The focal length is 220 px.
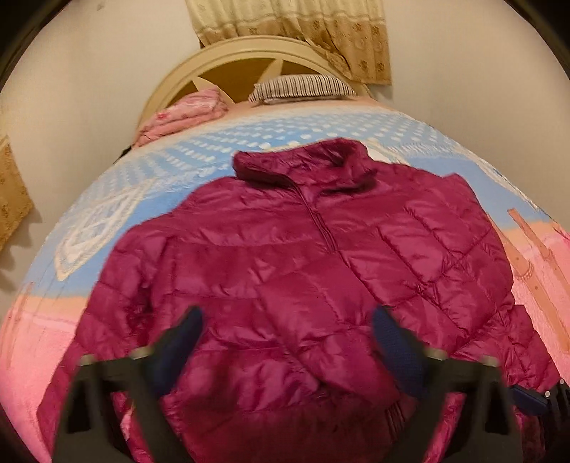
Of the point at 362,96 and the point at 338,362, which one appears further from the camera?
the point at 362,96

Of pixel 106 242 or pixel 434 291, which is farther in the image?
pixel 106 242

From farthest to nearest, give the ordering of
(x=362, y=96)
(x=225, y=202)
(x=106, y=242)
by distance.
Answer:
1. (x=362, y=96)
2. (x=106, y=242)
3. (x=225, y=202)

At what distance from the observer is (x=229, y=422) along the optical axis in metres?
0.106

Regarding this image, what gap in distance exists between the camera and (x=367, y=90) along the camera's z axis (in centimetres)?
128.0

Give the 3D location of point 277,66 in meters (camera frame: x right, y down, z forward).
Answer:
(-0.064, -1.259, 1.161)

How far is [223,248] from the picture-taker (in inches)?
8.60

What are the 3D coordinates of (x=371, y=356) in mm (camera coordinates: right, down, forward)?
(60, 79, 134)

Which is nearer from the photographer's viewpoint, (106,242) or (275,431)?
(275,431)

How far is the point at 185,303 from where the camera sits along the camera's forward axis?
0.531 feet

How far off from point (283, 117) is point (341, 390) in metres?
0.902

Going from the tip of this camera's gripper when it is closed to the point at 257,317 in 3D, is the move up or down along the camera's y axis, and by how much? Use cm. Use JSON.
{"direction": "down", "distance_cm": 2.2}

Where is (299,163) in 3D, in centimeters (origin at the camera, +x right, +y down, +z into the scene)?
(2.3, -14.7, 37.3)

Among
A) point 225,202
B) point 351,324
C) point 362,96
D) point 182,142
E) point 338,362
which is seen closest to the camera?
point 338,362

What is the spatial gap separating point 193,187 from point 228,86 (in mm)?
1344

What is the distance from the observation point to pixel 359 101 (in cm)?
103.9

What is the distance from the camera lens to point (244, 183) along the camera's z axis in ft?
1.014

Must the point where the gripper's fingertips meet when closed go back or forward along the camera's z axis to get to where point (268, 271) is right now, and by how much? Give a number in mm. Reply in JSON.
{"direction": "forward", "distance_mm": 72}

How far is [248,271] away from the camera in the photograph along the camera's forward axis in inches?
7.93

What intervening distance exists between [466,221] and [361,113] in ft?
2.542

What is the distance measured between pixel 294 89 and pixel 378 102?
52.7cm

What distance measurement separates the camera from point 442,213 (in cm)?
21.4

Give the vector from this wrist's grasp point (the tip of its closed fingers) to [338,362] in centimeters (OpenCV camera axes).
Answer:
(3.6, 4.7, 0.3)

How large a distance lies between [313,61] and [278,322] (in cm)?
167.9

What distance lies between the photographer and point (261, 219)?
25.8 centimetres

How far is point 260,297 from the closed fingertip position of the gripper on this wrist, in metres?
0.056

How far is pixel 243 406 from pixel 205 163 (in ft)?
1.757
